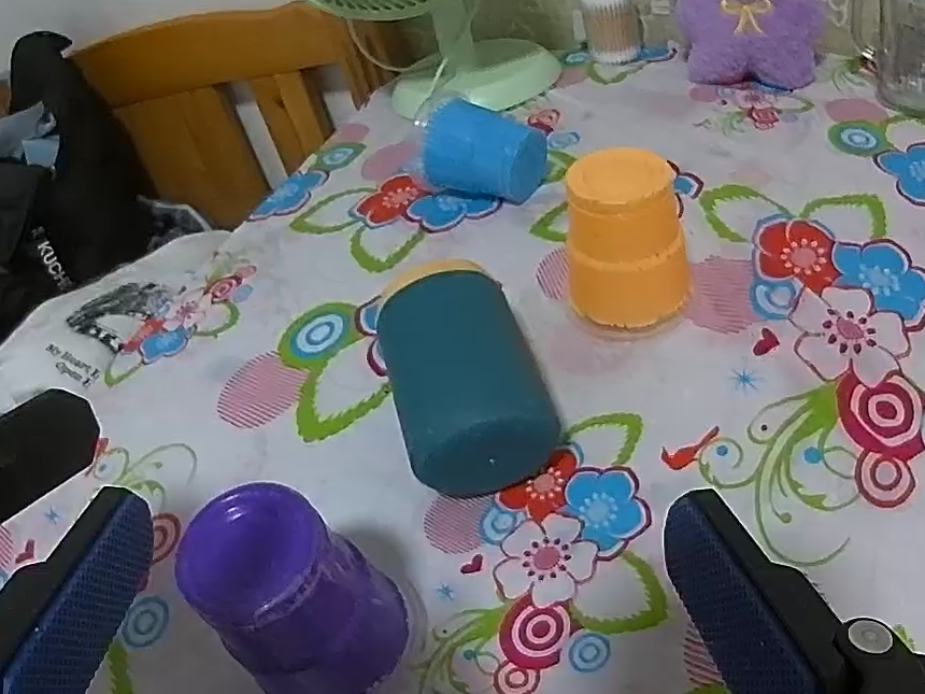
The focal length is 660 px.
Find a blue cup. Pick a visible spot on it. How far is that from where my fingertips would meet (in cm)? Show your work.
Where the fingertips would meet: pixel (414, 492), depth ≈ 12.9 cm
Blue cup: pixel (480, 150), depth ≈ 43.8 cm
Forward = object depth - fingertip depth = 43.8 - 12.9 = 30.9 cm
Right of the fingertips ≈ 4.7 cm
Down from the fingertips ≈ -14.6 cm
Distance = √(forward² + right² + down²) = √(30.9² + 4.7² + (-14.6)²) = 34.5 cm
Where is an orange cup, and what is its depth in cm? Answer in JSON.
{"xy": [624, 218], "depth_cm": 29.2}
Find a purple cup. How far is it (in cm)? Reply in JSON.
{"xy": [295, 602], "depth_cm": 18.6}
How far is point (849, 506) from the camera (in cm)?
22.0
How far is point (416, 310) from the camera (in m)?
0.311
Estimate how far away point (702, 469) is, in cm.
26.0
